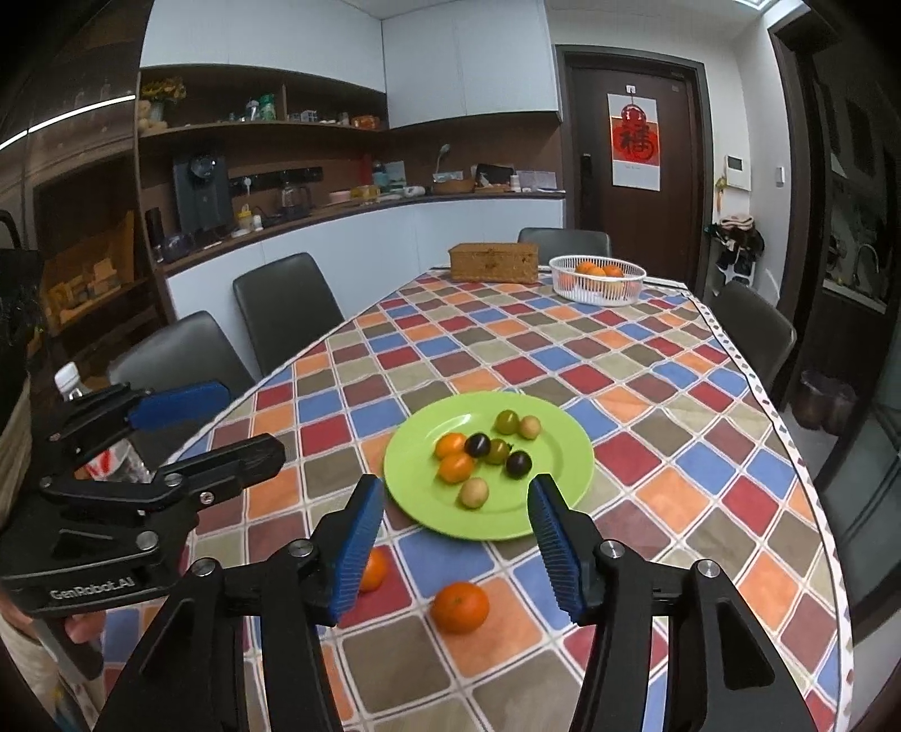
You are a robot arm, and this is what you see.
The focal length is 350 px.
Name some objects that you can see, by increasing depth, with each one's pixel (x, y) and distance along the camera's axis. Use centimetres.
- orange cherry tomato: [459, 607]; 20.4 cm
- orange cherry tomato: [377, 568]; 23.8 cm
- beige round fruit: [473, 492]; 30.0 cm
- orange cherry tomato: [455, 468]; 32.8 cm
- green cherry tomato: [499, 449]; 34.7 cm
- green plate: [563, 450]; 35.3 cm
- orange cherry tomato: [451, 443]; 35.3 cm
- beige round fruit: [530, 427]; 37.5 cm
- green cherry tomato: [507, 422]; 38.6 cm
- black chair: [193, 349]; 70.5 cm
- white plastic basket: [569, 284]; 79.9 cm
- brown woven box: [518, 263]; 90.3 cm
- black coffee machine: [203, 197]; 96.0 cm
- black chair: [286, 304]; 103.9 cm
- black chair: [552, 242]; 117.8 cm

